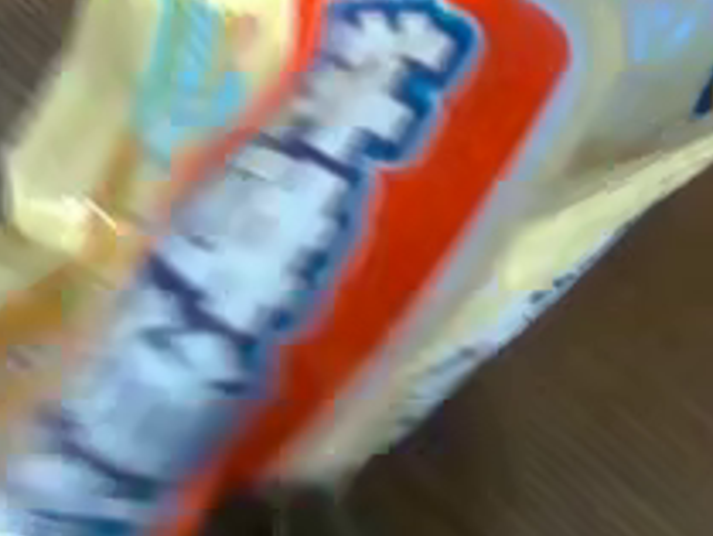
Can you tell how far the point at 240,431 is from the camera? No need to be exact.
Roughly 9 centimeters.
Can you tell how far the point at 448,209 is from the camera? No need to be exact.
Roughly 9 centimeters.
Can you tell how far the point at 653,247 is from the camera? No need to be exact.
Roughly 16 centimeters.
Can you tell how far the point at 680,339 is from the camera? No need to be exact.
Roughly 16 centimeters.
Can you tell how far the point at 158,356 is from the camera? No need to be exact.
Roughly 9 centimeters.
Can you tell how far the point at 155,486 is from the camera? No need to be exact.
Roughly 9 centimeters.
